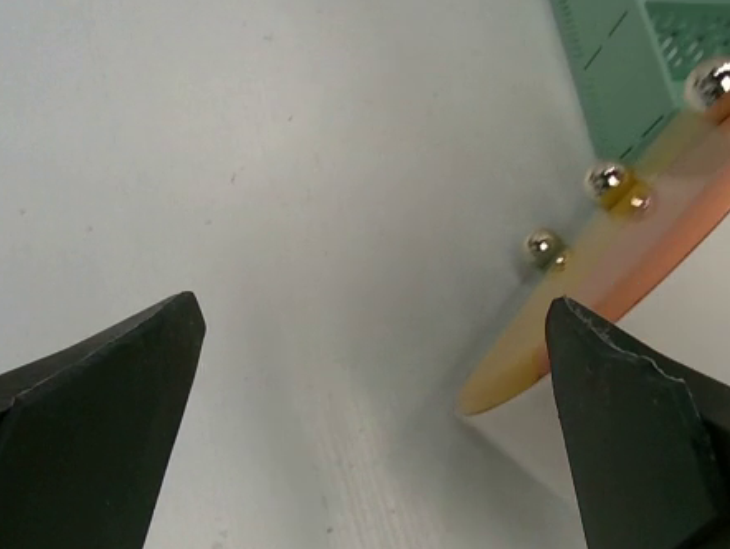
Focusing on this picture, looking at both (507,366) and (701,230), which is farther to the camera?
(507,366)

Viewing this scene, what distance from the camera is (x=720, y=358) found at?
0.165 meters

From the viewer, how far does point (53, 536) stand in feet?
0.301

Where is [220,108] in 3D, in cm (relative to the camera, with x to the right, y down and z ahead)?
(-9.3, -10.7, 41.7)

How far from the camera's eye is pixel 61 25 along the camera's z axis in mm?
421

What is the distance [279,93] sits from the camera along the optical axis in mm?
427

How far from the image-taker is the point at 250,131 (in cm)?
41.4

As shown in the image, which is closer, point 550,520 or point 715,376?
point 715,376

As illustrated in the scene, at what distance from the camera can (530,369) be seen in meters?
0.205

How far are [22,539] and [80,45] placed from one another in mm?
405

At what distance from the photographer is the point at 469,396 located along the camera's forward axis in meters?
0.257

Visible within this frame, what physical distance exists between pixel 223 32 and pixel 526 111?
0.714 feet

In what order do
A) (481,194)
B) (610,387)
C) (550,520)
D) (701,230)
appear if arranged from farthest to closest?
(481,194) → (550,520) → (701,230) → (610,387)

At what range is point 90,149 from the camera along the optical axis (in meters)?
0.394

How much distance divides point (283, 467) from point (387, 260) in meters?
0.133

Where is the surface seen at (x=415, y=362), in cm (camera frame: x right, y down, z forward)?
(3.0, 5.1, 37.7)

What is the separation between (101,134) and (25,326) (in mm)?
123

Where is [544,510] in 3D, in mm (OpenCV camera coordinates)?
(99, 130, 358)

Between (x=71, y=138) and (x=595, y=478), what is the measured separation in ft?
1.225

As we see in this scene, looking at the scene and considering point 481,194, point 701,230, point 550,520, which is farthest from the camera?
point 481,194

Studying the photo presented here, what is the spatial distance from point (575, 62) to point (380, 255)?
216mm

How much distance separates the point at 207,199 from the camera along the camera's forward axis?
0.394 metres

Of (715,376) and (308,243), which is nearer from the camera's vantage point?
(715,376)
